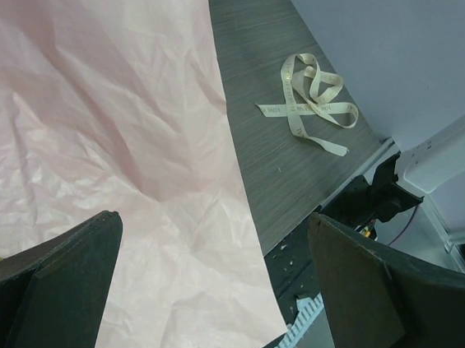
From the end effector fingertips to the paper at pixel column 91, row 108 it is 28.7 cm.
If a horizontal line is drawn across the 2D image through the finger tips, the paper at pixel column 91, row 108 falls above it.
